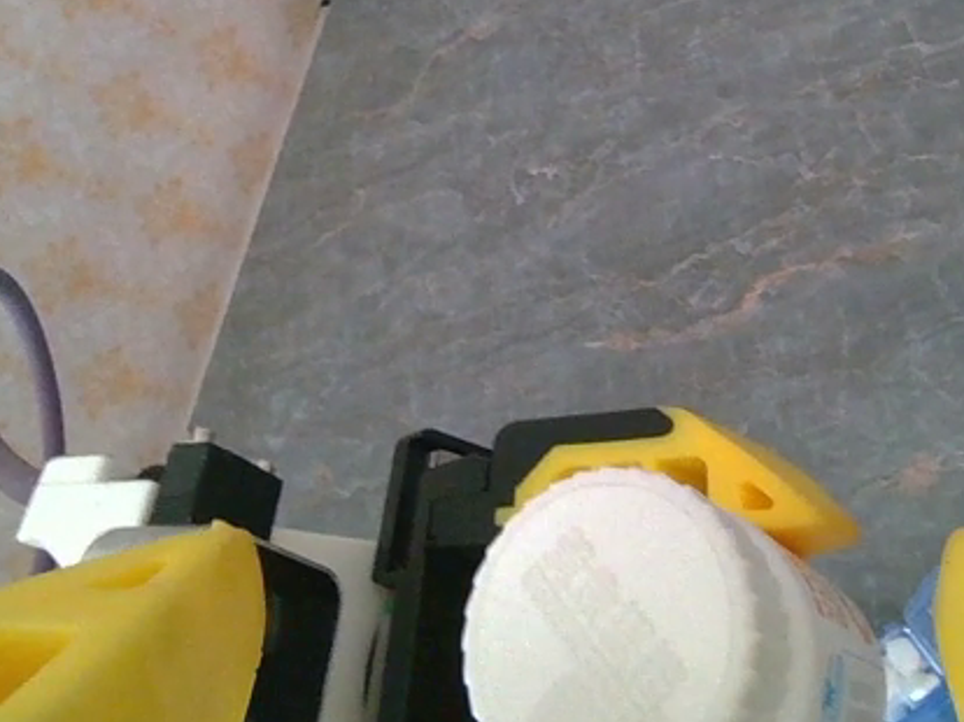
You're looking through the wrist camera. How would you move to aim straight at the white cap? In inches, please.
right: 0.1 inches, then down: 0.7 inches
